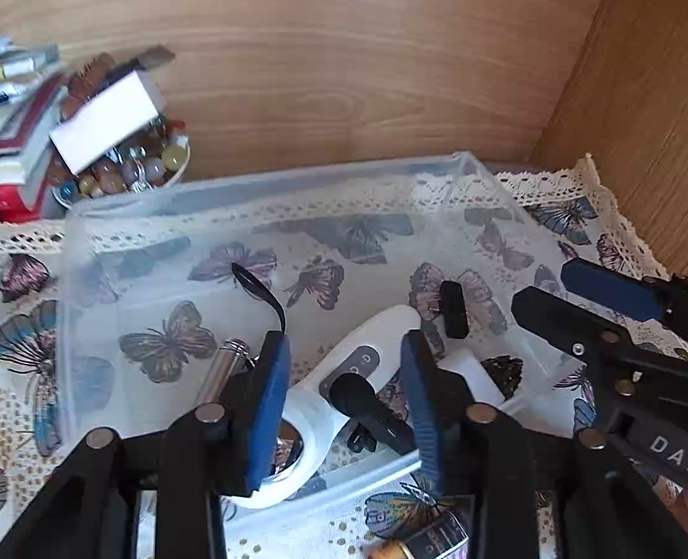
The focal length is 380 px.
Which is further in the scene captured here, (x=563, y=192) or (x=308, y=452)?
(x=563, y=192)

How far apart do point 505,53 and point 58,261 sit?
0.425 meters

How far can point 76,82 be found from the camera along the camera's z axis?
0.541 ft

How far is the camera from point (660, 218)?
10.81 inches

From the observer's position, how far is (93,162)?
0.649 ft

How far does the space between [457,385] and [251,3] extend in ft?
0.910

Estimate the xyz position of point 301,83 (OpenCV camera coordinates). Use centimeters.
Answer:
(-3.6, -16.2, 28.4)

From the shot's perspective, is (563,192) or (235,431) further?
(563,192)

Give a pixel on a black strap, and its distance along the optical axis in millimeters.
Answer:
[260,289], 225 millimeters

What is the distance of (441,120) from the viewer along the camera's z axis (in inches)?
14.03

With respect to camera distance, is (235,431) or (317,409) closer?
(235,431)

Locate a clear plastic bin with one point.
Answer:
(248, 200)

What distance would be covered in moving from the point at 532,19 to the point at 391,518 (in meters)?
0.426

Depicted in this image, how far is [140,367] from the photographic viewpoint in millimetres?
184

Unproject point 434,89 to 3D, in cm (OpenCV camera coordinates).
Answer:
(8.7, -18.1, 32.3)

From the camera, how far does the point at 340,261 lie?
263 mm

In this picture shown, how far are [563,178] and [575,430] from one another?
27.9 cm

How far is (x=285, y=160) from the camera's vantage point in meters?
0.338

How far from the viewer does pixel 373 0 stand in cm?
23.9

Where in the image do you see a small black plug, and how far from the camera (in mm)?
(453, 311), 243 mm

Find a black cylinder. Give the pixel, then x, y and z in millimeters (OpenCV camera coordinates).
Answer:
[371, 409], at (12, 60, 166)
